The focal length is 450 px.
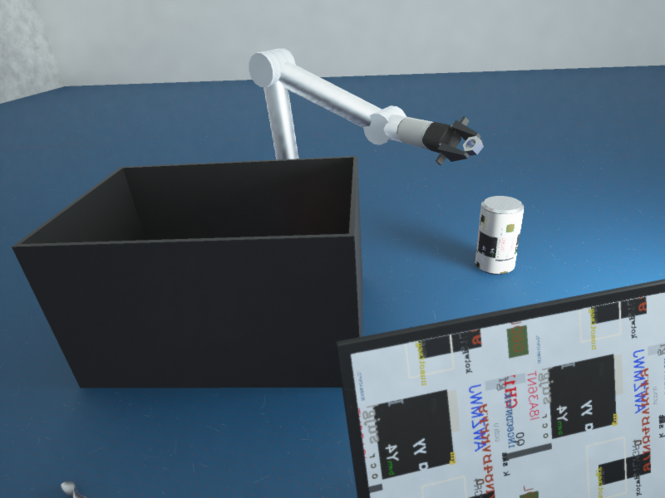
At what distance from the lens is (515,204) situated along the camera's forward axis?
2.389 feet

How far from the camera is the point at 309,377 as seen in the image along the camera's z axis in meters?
0.571

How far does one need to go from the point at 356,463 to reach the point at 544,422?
159mm

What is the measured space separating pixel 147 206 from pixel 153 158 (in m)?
0.831

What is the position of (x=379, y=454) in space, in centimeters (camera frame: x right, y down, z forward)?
(3.6, 15.9, 34.8)

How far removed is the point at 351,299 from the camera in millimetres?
506

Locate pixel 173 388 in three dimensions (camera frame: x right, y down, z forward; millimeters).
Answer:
(-210, 185, 594)

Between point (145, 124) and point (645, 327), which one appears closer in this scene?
point (645, 327)

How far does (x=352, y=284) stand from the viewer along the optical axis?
496 mm

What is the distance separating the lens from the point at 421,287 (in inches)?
29.74

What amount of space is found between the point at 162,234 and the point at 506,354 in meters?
0.611

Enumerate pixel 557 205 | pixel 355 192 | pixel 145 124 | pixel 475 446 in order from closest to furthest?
pixel 475 446 < pixel 355 192 < pixel 557 205 < pixel 145 124

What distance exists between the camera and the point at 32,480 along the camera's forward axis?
0.492 m

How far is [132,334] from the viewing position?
552 mm

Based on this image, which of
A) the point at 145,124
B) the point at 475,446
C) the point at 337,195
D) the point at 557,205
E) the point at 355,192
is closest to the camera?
the point at 475,446

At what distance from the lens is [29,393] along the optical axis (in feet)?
1.987

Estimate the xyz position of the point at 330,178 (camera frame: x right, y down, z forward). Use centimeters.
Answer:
(-0.3, -11.1, 70.5)

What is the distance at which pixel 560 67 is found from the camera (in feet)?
7.910

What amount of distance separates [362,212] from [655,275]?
0.559 metres

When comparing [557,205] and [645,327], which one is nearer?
[645,327]

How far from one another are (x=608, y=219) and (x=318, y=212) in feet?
2.014

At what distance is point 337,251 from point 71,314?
335 millimetres

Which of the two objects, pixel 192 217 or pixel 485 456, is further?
pixel 192 217
